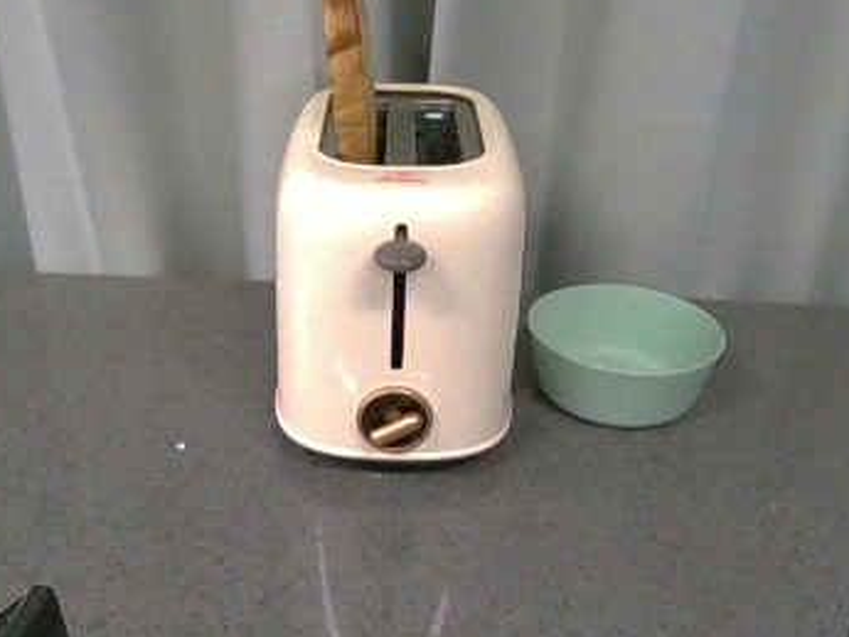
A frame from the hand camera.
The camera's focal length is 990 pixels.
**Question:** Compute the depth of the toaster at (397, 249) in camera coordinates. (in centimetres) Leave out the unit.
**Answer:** 45.6

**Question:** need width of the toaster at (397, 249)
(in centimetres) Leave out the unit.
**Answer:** 12.4

